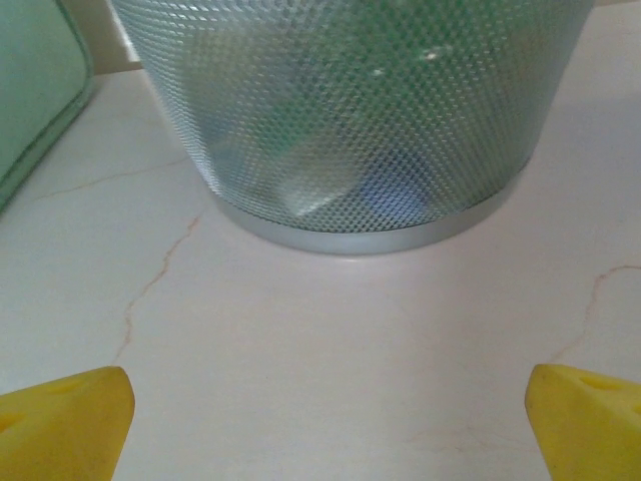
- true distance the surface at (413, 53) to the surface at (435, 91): 1.7 centimetres.
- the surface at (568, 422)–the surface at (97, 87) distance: 42.9 centimetres.
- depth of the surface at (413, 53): 13.0 centimetres.
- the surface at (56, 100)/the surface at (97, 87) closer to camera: The surface at (56, 100).
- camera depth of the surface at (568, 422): 7.8 centimetres.
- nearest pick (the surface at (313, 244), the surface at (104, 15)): The surface at (313, 244).
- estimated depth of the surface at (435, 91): 14.1 centimetres.
